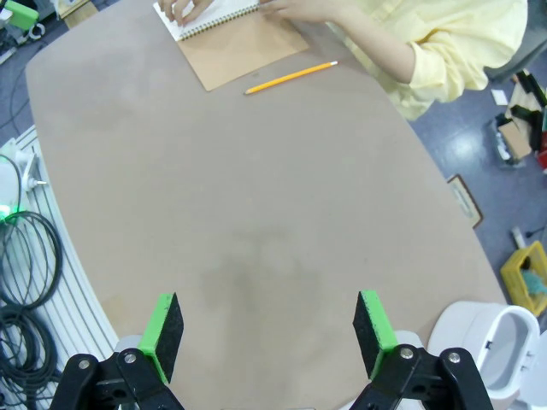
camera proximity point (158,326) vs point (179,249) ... Point (158,326).
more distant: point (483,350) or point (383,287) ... Point (383,287).
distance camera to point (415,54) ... 456 mm.
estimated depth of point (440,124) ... 1549 mm.
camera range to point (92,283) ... 422 mm.
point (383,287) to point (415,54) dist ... 401 mm.
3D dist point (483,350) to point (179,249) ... 450 mm.
